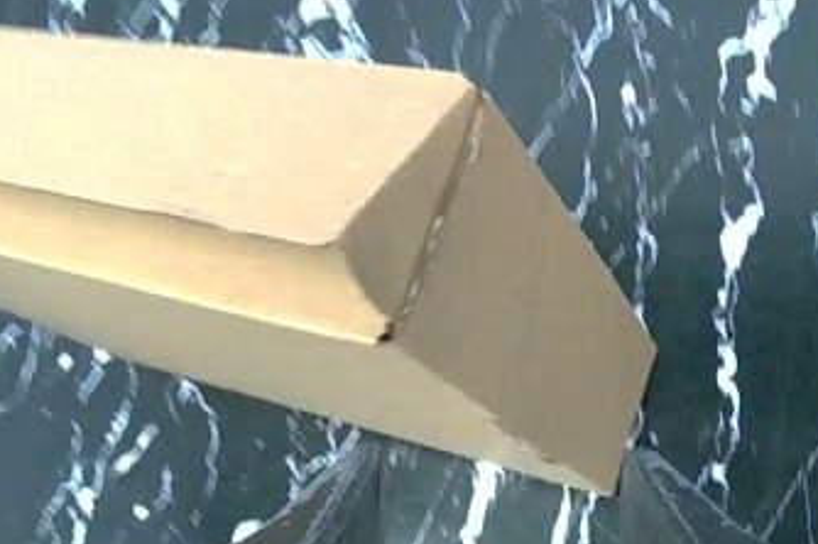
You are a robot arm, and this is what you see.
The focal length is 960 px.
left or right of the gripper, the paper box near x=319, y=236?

The answer is left.

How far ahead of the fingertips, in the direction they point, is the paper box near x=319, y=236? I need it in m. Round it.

That'd be 0.06m.

